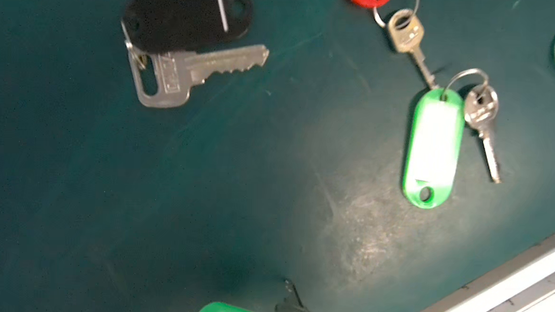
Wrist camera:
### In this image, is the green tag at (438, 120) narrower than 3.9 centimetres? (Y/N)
Y

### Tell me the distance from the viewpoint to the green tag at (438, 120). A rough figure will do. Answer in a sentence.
The green tag at (438, 120) is at a depth of 14 centimetres.

